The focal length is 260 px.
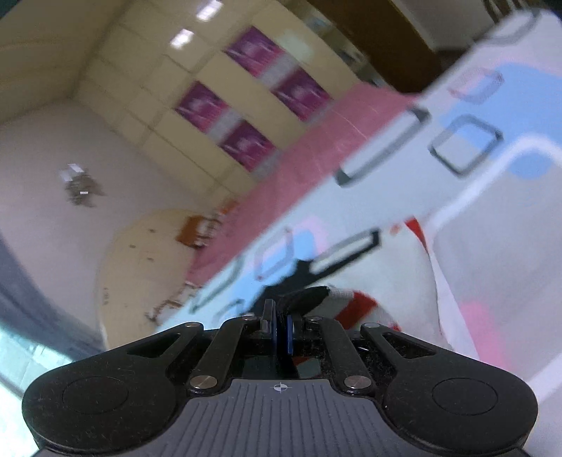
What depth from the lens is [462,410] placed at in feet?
0.129

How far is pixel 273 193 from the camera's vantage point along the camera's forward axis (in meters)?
1.683

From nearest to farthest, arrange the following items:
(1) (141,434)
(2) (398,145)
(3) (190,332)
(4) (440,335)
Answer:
(1) (141,434) < (3) (190,332) < (4) (440,335) < (2) (398,145)

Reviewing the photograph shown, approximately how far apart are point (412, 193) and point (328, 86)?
2345 millimetres

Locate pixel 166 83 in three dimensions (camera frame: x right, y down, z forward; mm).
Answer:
(-1130, -1569, 2046)

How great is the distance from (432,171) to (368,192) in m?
0.127

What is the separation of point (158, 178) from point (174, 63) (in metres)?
1.195

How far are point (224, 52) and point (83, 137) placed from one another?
157.4cm

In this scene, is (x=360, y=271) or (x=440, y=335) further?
(x=360, y=271)

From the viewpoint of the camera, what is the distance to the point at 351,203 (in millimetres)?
457

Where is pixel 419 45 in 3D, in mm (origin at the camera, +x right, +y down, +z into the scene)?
(1686, -2412, 2182)

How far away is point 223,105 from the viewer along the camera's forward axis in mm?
2256

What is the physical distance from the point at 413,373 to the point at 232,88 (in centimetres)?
263.9

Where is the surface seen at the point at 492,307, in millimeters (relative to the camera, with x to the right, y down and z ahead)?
(193, 59, 177)

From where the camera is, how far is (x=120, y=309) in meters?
1.314

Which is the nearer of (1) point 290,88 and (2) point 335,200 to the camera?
(2) point 335,200

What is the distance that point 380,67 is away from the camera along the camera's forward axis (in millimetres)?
2375

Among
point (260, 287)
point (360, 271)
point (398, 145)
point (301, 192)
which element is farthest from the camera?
point (301, 192)

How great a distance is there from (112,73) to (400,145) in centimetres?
291.7

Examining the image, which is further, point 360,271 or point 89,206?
point 89,206

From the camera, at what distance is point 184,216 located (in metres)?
2.324

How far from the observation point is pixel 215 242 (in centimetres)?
199.3

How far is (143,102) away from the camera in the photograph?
6.980ft
